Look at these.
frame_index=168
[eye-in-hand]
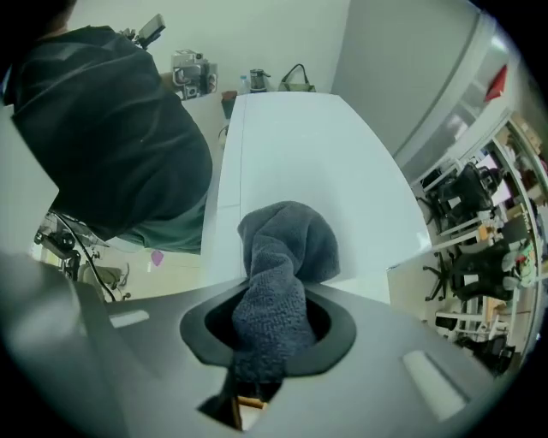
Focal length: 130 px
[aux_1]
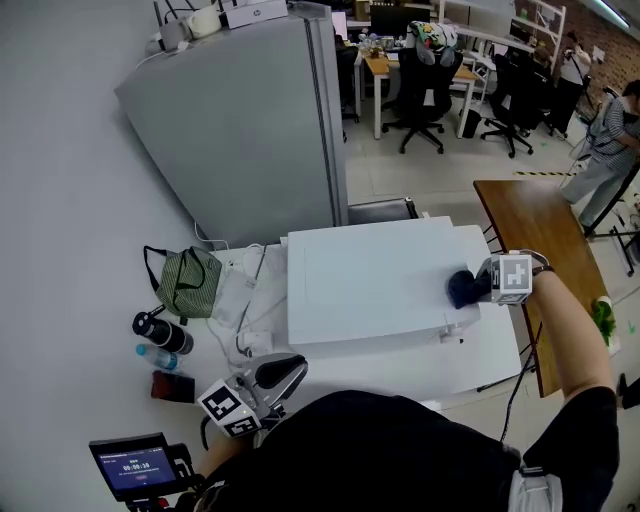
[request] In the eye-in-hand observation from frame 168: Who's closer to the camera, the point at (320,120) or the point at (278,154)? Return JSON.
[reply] {"estimate": "point at (278,154)"}
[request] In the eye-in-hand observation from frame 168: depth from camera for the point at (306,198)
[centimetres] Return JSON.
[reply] {"estimate_cm": 14.9}
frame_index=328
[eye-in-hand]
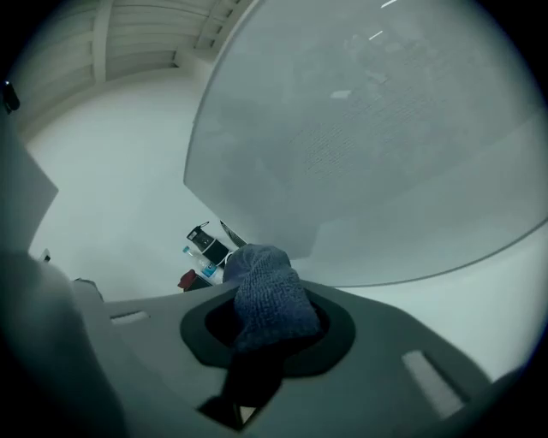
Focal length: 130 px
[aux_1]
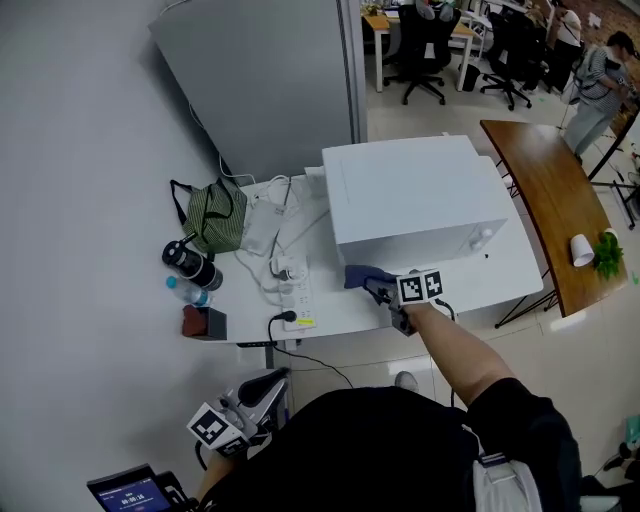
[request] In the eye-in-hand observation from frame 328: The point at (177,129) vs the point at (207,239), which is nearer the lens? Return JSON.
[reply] {"estimate": "point at (207,239)"}
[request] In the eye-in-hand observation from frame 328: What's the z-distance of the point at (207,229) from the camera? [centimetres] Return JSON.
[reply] {"estimate_cm": 58.8}
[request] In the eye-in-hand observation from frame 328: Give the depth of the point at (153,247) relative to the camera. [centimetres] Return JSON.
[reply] {"estimate_cm": 42.5}
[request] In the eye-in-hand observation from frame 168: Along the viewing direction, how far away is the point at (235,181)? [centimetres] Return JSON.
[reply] {"estimate_cm": 15.9}
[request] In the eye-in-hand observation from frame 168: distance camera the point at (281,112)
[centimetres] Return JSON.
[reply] {"estimate_cm": 21.0}
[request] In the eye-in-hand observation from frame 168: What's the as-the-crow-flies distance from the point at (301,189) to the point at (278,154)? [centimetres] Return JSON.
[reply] {"estimate_cm": 6.2}
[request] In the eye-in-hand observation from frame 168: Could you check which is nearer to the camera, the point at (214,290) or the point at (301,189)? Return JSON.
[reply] {"estimate": "point at (214,290)"}
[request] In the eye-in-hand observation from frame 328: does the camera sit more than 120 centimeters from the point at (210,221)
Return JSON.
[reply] {"estimate": false}
